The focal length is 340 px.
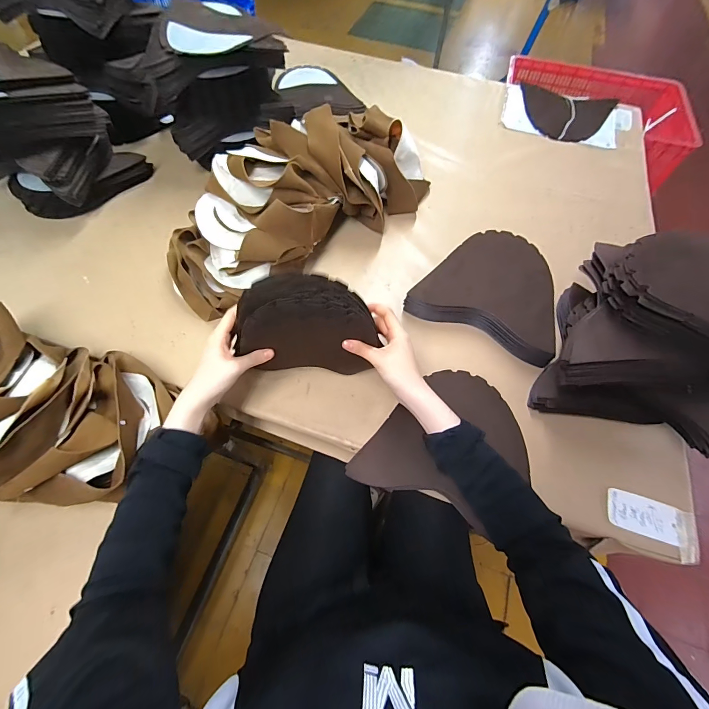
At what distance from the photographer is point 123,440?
1.435 ft

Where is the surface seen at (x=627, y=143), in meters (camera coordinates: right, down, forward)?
(0.698, -0.540, 0.862)

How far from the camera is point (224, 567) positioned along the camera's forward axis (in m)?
1.011

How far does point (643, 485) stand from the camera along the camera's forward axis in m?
0.485

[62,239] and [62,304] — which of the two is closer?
[62,304]

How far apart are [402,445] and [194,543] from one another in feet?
2.850

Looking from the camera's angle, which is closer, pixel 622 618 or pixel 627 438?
pixel 622 618

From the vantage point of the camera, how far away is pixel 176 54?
561 millimetres

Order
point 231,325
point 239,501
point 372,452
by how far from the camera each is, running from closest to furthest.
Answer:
point 231,325, point 372,452, point 239,501

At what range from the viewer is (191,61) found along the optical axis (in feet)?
1.902

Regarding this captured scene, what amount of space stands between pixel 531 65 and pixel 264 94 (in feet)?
3.496

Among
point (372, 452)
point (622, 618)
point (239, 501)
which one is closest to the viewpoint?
point (622, 618)

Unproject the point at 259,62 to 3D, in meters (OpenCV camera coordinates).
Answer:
(-0.173, -0.531, 0.614)

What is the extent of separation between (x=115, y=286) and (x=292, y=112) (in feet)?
1.603

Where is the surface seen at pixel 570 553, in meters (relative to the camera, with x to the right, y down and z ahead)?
(0.224, 0.206, 0.350)

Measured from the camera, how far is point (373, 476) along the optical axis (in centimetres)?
48.2

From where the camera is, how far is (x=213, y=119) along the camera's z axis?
651mm

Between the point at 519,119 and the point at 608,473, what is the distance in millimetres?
896

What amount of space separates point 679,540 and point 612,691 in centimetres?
33.2

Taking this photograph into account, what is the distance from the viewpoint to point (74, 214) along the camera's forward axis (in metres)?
0.670

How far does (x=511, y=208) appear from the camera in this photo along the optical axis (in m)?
0.762

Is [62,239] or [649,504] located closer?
[649,504]

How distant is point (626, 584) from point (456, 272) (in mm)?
1222
